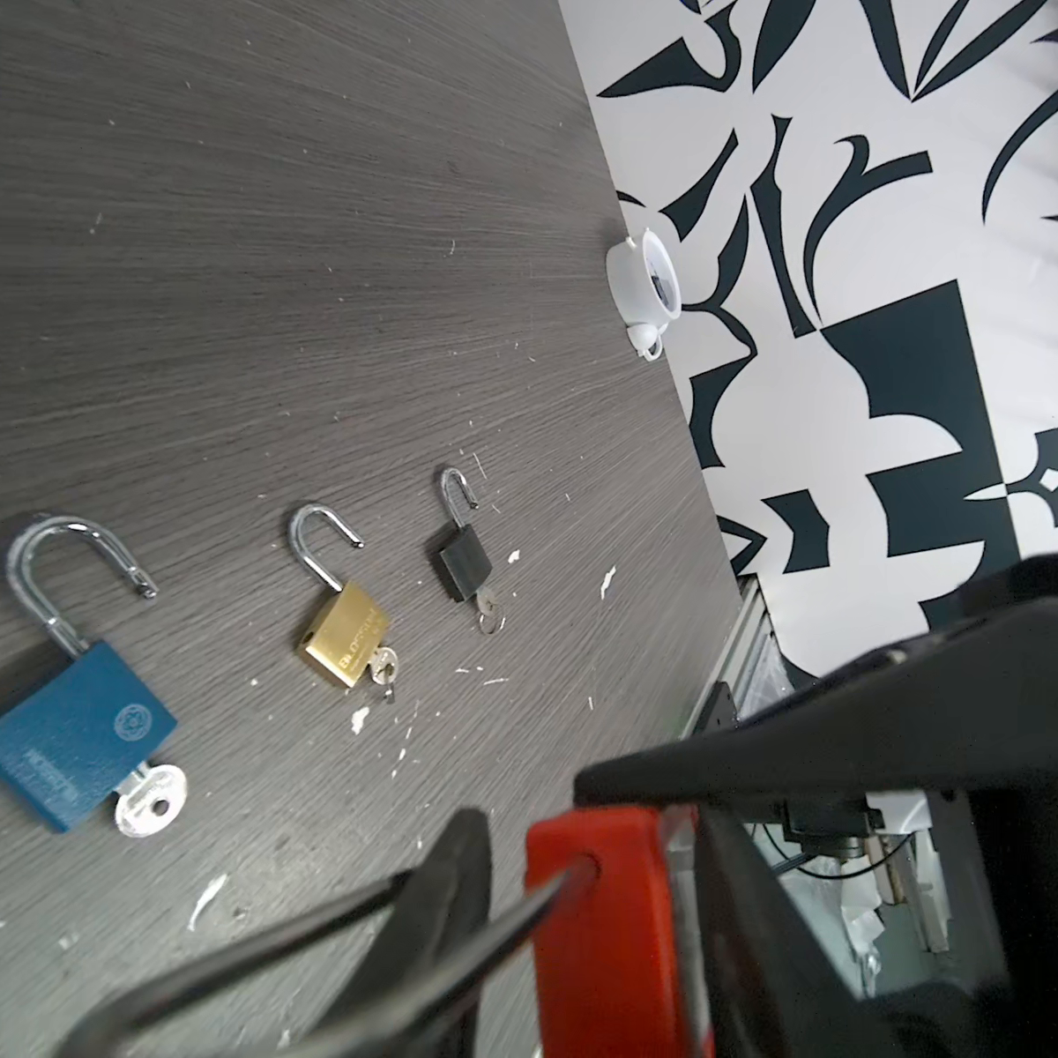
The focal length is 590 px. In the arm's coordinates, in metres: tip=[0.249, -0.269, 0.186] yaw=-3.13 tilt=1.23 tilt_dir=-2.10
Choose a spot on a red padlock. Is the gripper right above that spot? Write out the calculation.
Red padlock: pixel (599, 924)
Going straight down, the gripper lands at: (581, 848)
Error right in the picture ≈ -0.005 m, after correcting for the viewing angle (in raw pixels, the point is right of the landing spot)
Error up in the picture ≈ -0.008 m
Picture right, in the arm's axes = (cos(yaw), sin(yaw)) = (cos(-3.13), sin(-3.13)) = (-1.000, -0.012)
Picture up, in the arm's axes = (-sin(yaw), cos(yaw)) = (0.012, -1.000)
Move = error right × picture right + error up × picture up = -0.005 × (-1.000, -0.012) + (-0.008) × (0.012, -1.000) = (0.005, 0.008) m
Goal = tip + move = (0.249, -0.269) + (0.005, 0.008) = (0.254, -0.261) m
Distance to move = √(0.005² + 0.008²) = 0.009 m
Lined up (within 0.02 m)? 0.009 < 0.02, so yes
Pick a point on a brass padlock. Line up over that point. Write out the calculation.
Brass padlock: pixel (342, 646)
Going straight down, the gripper lands at: (581, 848)
Error right in the picture ≈ 0.058 m, after correcting for the viewing angle (in raw pixels, the point is left of the landing spot)
Error up in the picture ≈ 0.068 m
Picture right, in the arm's axes = (cos(yaw), sin(yaw)) = (cos(-3.13), sin(-3.13)) = (-1.000, -0.012)
Picture up, in the arm's axes = (-sin(yaw), cos(yaw)) = (0.012, -1.000)
Move = error right × picture right + error up × picture up = 0.058 × (-1.000, -0.012) + 0.068 × (0.012, -1.000) = (-0.057, -0.069) m
Goal = tip + move = (0.249, -0.269) + (-0.057, -0.069) = (0.192, -0.338) m
Distance to move = √((-0.057)² + (-0.069)²) = 0.089 m
Lined up before the move (within 0.02 m)? 0.089 ≥ 0.02, so no
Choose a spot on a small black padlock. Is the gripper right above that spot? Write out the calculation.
Small black padlock: pixel (461, 562)
Going straight down, the gripper lands at: (581, 848)
Error right in the picture ≈ 0.119 m, after correcting for the viewing angle (in raw pixels, the point is left of the landing spot)
Error up in the picture ≈ 0.124 m
Picture right, in the arm's axes = (cos(yaw), sin(yaw)) = (cos(-3.13), sin(-3.13)) = (-1.000, -0.012)
Picture up, in the arm's axes = (-sin(yaw), cos(yaw)) = (0.012, -1.000)
Move = error right × picture right + error up × picture up = 0.119 × (-1.000, -0.012) + 0.124 × (0.012, -1.000) = (-0.118, -0.125) m
Goal = tip + move = (0.249, -0.269) + (-0.118, -0.125) = (0.131, -0.394) m
Distance to move = √((-0.118)² + (-0.125)²) = 0.172 m
Lined up (within 0.02 m)? 0.172 ≥ 0.02, so no
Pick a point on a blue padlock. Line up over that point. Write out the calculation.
Blue padlock: pixel (73, 733)
Going straight down, the gripper lands at: (581, 848)
Error right in the picture ≈ -0.024 m
Error up in the picture ≈ 0.026 m
Picture right, in the arm's axes = (cos(yaw), sin(yaw)) = (cos(-3.13), sin(-3.13)) = (-1.000, -0.012)
Picture up, in the arm's axes = (-sin(yaw), cos(yaw)) = (0.012, -1.000)
Move = error right × picture right + error up × picture up = -0.024 × (-1.000, -0.012) + 0.026 × (0.012, -1.000) = (0.024, -0.026) m
Goal = tip + move = (0.249, -0.269) + (0.024, -0.026) = (0.273, -0.295) m
Distance to move = √(0.024² + (-0.026)²) = 0.035 m
Lined up before the move (within 0.02 m)? 0.035 ≥ 0.02, so no
